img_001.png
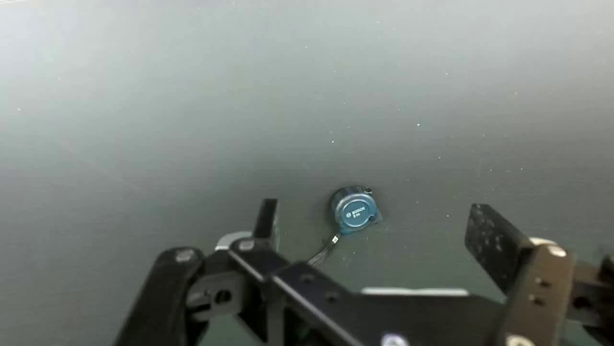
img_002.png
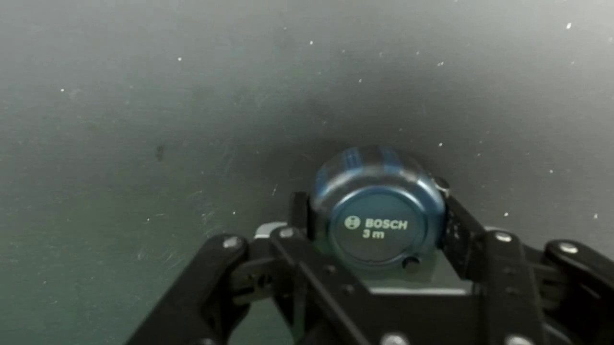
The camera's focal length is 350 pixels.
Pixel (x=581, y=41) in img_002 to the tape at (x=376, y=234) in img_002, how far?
Around 12.7cm, point to point.
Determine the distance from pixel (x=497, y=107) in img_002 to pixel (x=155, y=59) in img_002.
Roughly 17.2cm.
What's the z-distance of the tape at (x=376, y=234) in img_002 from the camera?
Looks like 14.9cm.
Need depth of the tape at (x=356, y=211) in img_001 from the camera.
I'd say 47.3cm.
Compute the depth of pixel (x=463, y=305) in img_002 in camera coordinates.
9.2cm from the camera.
